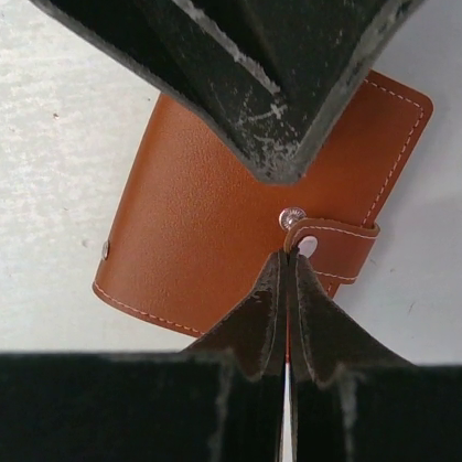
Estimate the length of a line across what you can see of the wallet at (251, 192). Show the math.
True size ≈ 8.1 cm
Edge pixels: (140, 147), (373, 243)
Size in pixels = √((373 − 140)² + (243 − 147)²) = 252 px
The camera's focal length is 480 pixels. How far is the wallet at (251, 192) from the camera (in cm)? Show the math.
Depth = focal length × true size ÷ size in pixels = 480 × 8.1 ÷ 252 = 15.4 cm
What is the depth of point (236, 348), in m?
0.078
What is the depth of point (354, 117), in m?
0.144
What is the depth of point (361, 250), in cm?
15.6
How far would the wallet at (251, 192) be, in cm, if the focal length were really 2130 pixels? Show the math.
Depth = focal length × true size ÷ size in pixels = 2130 × 8.1 ÷ 252 = 68.5 cm
